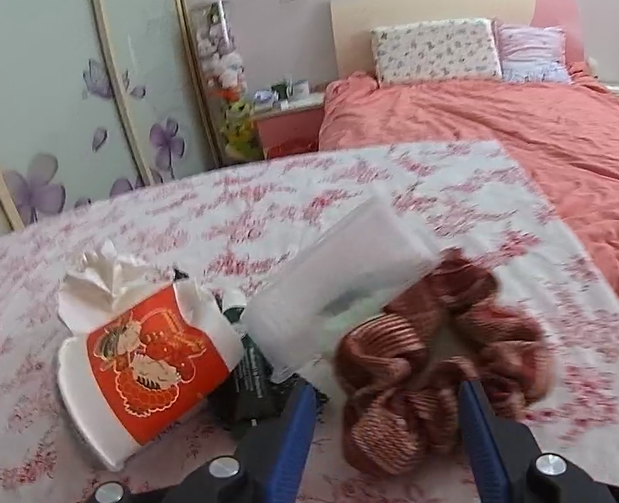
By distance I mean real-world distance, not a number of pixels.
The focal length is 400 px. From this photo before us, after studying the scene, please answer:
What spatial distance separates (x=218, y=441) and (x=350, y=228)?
0.119m

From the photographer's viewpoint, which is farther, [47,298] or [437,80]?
[437,80]

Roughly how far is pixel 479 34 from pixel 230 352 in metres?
2.259

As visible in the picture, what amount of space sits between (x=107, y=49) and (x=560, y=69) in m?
2.310

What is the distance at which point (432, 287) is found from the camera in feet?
0.506

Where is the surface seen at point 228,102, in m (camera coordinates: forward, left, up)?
(2.281, 0.516, 0.902)

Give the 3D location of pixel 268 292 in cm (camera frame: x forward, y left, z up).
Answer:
(18.0, 1.9, -1.8)

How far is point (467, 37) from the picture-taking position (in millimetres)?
1830

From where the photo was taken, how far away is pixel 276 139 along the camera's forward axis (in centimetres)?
217.6

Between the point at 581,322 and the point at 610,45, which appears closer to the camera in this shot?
the point at 581,322

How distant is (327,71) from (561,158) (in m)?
1.659

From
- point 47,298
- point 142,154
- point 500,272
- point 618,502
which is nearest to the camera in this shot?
point 618,502

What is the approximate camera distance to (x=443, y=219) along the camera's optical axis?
302 millimetres

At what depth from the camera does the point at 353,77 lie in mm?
2071

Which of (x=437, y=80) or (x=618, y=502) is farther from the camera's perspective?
(x=437, y=80)

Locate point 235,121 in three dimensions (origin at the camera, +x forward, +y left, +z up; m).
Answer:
(2.313, 0.466, 0.783)

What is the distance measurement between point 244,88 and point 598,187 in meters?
2.043

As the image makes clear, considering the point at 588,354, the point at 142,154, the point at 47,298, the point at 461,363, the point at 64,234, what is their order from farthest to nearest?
the point at 142,154
the point at 64,234
the point at 47,298
the point at 588,354
the point at 461,363

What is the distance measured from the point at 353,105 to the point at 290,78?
802mm

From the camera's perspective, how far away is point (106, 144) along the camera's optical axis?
1.560m

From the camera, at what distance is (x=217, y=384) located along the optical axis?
17.2 centimetres

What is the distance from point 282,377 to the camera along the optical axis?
0.177 meters

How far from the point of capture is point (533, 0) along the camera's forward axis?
175.2 centimetres
